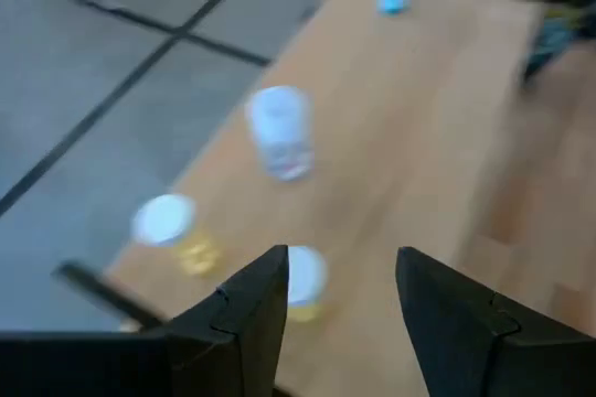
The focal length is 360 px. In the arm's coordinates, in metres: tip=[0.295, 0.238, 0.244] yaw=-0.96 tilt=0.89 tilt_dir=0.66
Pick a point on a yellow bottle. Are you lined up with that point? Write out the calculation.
Yellow bottle: at (166, 227)
Spot straight below the gripper: (349, 334)
Gap right in the image ≈ -0.088 m
Gap up in the image ≈ 0.040 m
Image right, in the arm's axes = (cos(yaw), sin(yaw)) = (cos(-0.96), sin(-0.96)) = (0.574, -0.819)
Image up, in the arm's axes = (-sin(yaw), cos(yaw)) = (0.819, 0.574)
Move = gap right · image right + gap up · image up = -0.088 · (0.574, -0.819) + 0.040 · (0.819, 0.574) = (-0.018, 0.095) m
Goal = tip + move = (0.295, 0.238) + (-0.018, 0.095) = (0.277, 0.333) m
Length of the move = √((-0.018)² + 0.095²) = 0.097 m
Lined up (within 0.02 m)? 0.097 ≥ 0.02, so no
